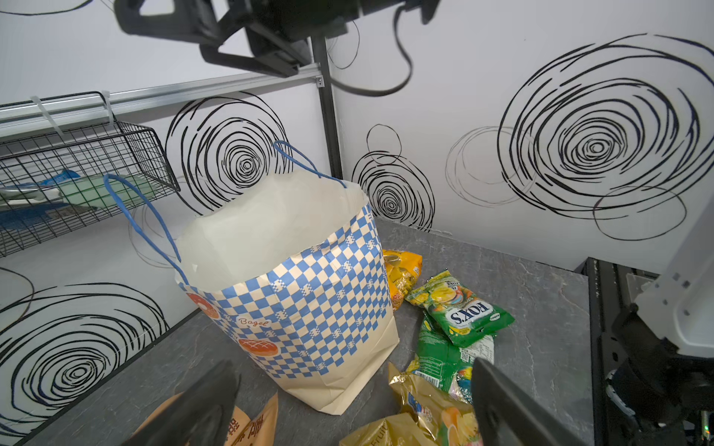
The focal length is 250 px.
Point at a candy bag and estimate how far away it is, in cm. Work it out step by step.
Position in the image: (467, 318)
Endpoints: (429, 280), (487, 334)
Span in the image = sqrt((487 - 429)^2 + (334 - 280)^2) = 79 px
Real span: about 14.6 cm
Distance = focal length * real span / span in the image = 250 * 14.6 / 79 = 46.2 cm
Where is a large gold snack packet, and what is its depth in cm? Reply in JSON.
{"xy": [444, 417], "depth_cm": 29.5}
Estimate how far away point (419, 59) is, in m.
0.593
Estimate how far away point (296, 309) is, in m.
0.252
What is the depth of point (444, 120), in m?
0.619
